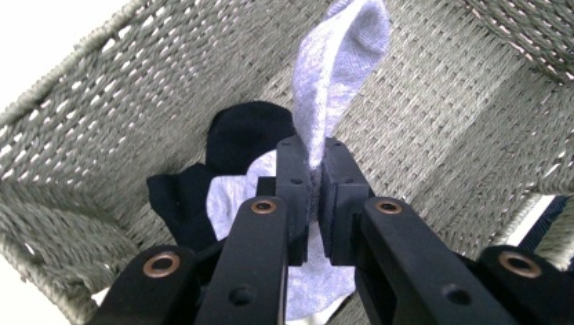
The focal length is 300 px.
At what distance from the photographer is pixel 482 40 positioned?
291 millimetres

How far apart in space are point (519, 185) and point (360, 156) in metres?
0.12

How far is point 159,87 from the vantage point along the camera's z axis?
0.23 metres

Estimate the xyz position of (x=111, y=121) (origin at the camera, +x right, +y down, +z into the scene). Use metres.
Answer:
(-0.126, -0.029, 0.214)

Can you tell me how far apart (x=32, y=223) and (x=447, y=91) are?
333mm

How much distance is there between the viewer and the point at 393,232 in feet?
0.22

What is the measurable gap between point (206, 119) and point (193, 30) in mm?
79

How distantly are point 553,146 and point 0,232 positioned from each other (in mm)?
350

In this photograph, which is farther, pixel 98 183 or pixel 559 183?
pixel 98 183

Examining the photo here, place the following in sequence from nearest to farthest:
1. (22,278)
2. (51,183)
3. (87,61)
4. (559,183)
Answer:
(22,278)
(87,61)
(559,183)
(51,183)

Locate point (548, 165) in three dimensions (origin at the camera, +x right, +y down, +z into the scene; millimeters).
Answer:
(185, 2, 209)

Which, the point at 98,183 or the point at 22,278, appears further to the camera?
the point at 98,183

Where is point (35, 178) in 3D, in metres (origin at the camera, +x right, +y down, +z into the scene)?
(-0.163, 0.010, 0.194)

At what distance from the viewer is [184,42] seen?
0.22m

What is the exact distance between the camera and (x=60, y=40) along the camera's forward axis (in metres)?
0.28

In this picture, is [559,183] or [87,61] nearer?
[87,61]

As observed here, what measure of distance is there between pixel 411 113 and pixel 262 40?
156 mm

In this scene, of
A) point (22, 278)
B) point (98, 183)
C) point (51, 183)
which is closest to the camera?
point (22, 278)

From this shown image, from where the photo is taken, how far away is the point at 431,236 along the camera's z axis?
65mm

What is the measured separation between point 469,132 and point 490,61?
0.254 feet

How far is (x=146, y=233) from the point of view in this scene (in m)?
0.25

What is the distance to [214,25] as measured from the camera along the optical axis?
22.8 cm

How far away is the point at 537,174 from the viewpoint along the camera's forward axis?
21.4cm
